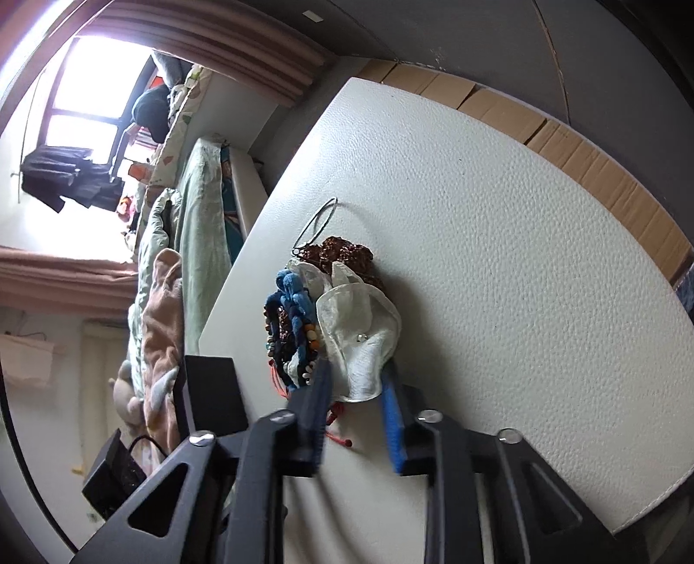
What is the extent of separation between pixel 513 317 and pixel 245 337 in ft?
0.804

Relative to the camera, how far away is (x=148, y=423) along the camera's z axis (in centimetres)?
37.4

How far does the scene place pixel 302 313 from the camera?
0.138m

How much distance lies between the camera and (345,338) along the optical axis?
0.395ft

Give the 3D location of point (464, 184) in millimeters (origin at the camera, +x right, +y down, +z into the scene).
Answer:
(55, -55, 112)

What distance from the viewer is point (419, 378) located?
120 millimetres

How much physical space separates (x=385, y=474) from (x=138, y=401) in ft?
5.259

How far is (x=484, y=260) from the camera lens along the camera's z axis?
10.4 cm

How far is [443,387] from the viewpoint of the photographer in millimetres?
111

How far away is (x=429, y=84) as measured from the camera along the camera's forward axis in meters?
0.641

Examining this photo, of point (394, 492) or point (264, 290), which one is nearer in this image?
point (394, 492)

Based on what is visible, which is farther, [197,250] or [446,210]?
[197,250]

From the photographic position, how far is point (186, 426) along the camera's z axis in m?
0.268

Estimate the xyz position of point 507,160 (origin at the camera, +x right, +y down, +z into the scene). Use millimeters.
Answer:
(72, -63, 95)

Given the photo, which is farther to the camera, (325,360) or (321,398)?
(325,360)

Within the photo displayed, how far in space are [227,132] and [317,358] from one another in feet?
5.589

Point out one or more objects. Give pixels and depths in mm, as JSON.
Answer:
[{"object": "white pouch", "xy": [361, 334], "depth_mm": 120}]

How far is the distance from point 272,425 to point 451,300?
8.9 centimetres
